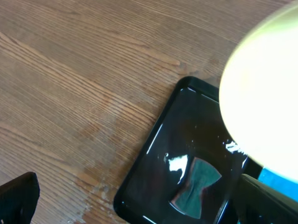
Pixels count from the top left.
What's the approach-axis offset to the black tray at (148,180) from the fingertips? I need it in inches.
~8.1 inches
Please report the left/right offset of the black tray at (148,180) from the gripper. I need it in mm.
22 millimeters to the right
